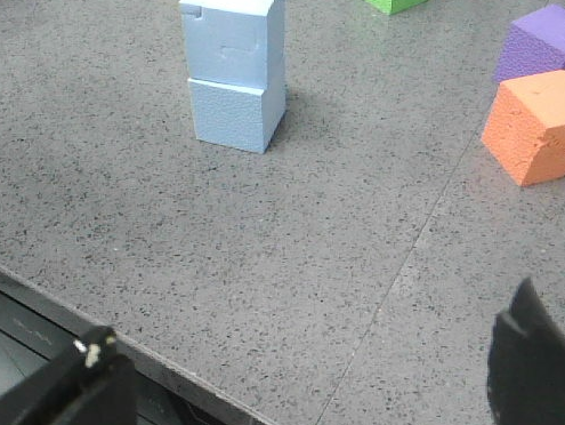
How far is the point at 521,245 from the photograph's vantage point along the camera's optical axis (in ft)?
1.31

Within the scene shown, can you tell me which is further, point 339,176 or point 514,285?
point 339,176

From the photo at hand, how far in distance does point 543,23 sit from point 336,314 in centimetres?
32.5

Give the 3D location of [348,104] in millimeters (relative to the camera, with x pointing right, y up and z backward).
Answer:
(60, 97, -504)

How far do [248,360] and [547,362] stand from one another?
0.26 m

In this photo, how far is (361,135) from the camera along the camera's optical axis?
476 mm

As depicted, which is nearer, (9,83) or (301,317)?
(301,317)

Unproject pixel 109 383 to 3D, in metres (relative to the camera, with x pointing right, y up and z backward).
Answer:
(-0.032, -0.032, -0.106)

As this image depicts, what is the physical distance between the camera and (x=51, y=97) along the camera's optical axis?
50.5 cm

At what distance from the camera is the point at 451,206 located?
0.42m

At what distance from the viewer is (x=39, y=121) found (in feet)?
1.58

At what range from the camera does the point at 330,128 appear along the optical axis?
1.582 ft

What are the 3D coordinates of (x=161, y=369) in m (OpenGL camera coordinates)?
(-0.073, -0.095, -0.343)

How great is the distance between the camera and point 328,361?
13.28 inches

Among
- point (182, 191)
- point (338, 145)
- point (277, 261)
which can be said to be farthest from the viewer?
point (338, 145)

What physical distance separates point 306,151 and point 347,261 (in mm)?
115

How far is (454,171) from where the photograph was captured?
447 mm

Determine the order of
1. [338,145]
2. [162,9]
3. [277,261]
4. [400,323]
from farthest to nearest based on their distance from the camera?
[162,9] > [338,145] > [277,261] > [400,323]

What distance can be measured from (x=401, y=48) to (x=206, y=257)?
316 mm

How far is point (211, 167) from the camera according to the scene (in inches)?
17.65

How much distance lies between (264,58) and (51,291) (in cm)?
21.2

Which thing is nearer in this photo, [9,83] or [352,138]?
[352,138]

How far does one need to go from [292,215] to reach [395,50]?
0.806 ft
